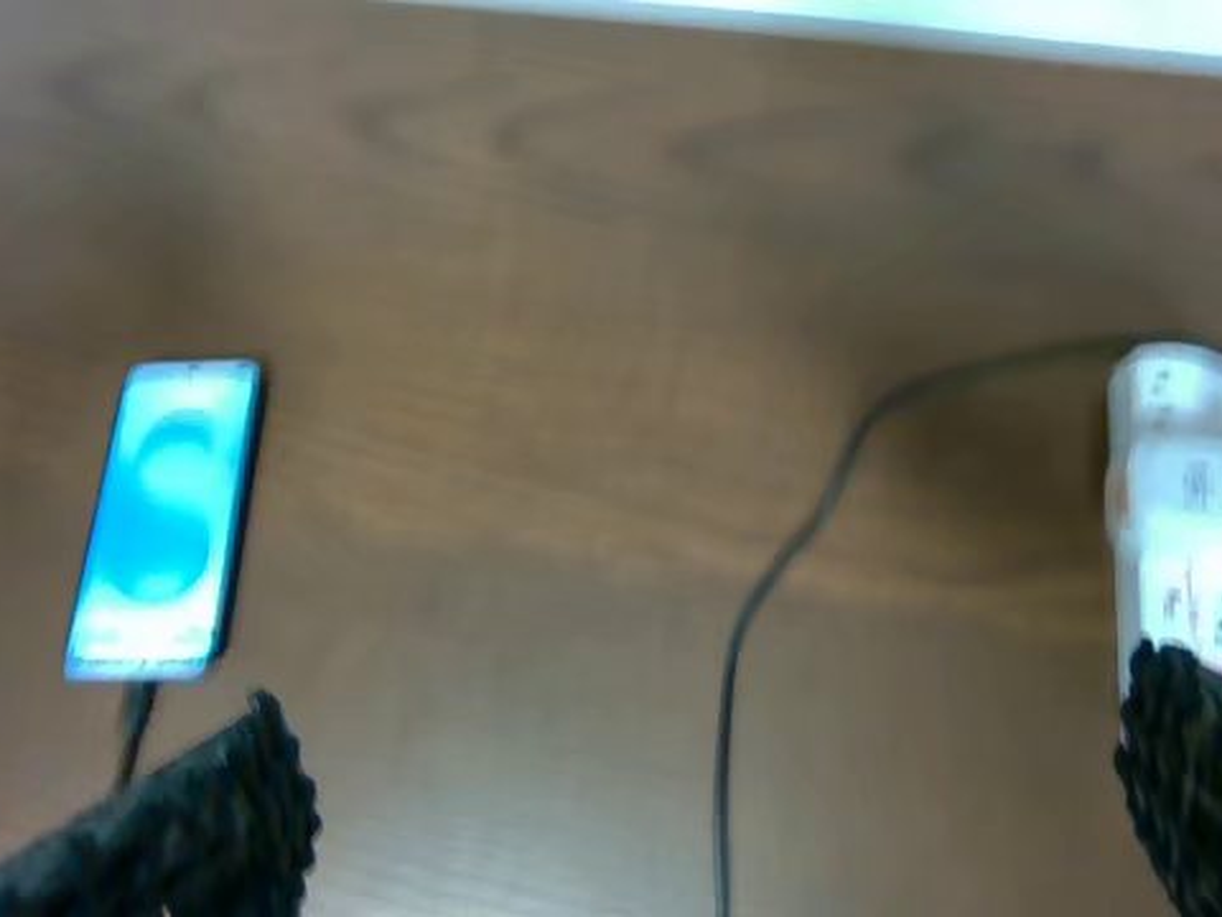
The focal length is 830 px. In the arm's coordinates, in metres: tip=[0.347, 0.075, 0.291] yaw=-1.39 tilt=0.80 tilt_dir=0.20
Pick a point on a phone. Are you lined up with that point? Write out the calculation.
Phone: at (174, 492)
Going straight down, the gripper lands at: (698, 769)
Offset right in the image ≈ -0.263 m
Offset up in the image ≈ 0.125 m
Image right, in the arm's axes = (cos(yaw), sin(yaw)) = (cos(-1.39), sin(-1.39)) = (0.180, -0.984)
Image up, in the arm's axes = (-sin(yaw), cos(yaw)) = (0.984, 0.180)
Move = offset right × image right + offset up × image up = -0.263 × (0.180, -0.984) + 0.125 × (0.984, 0.180) = (0.076, 0.281) m
Goal = tip + move = (0.347, 0.075) + (0.076, 0.281) = (0.423, 0.356) m
Distance to move = √(0.076² + 0.281²) = 0.291 m
Lined up (within 0.02 m)? 0.291 ≥ 0.02, so no
